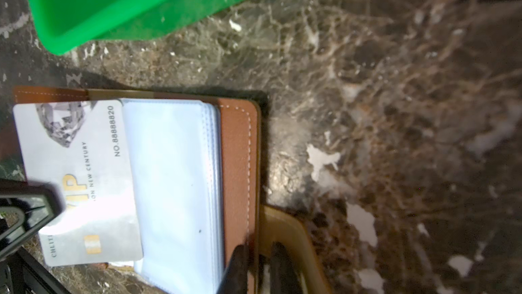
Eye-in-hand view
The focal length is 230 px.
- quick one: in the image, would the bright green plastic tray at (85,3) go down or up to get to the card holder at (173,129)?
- down
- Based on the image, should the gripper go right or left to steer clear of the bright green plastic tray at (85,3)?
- right
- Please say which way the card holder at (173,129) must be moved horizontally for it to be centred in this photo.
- right
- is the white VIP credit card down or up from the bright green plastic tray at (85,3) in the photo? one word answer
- down
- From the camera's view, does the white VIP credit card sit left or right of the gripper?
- left
